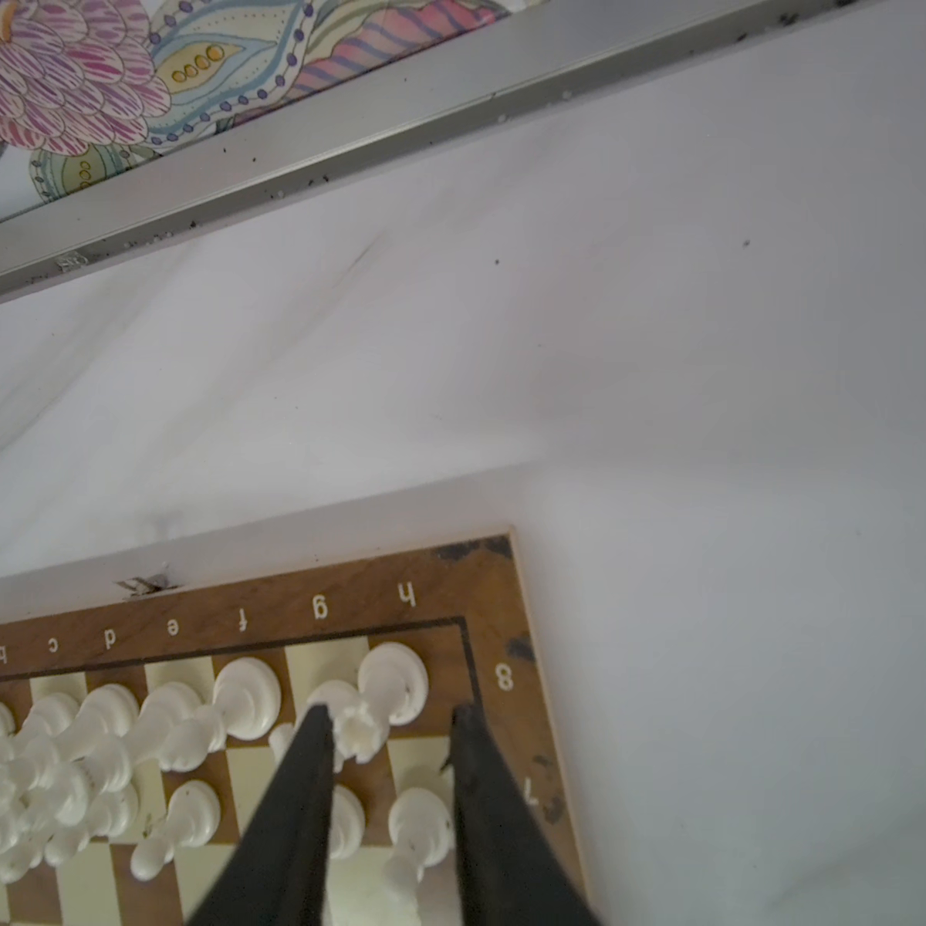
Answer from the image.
If a curtain were drawn across the photo starting from the right edge, would the white plastic pawn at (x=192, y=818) be hidden before the centre is?
no
If the robot's leftward approach in the camera view was meant to end in line with the white plastic pawn, which error did it make, overshot or stopped short?
stopped short
